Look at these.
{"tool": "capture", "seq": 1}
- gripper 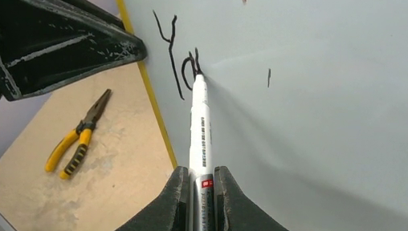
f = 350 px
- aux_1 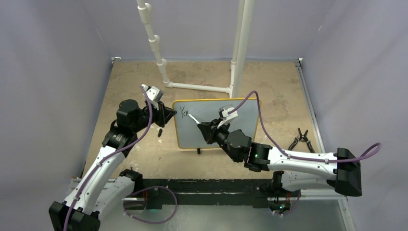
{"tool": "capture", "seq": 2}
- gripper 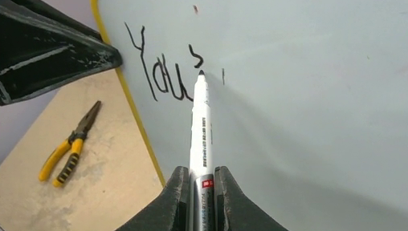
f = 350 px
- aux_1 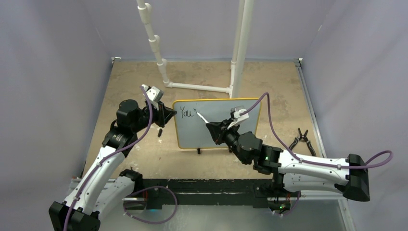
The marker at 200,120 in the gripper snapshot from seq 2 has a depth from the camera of 165 millimetres.
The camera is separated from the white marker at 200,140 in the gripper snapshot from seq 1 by 154 millimetres.
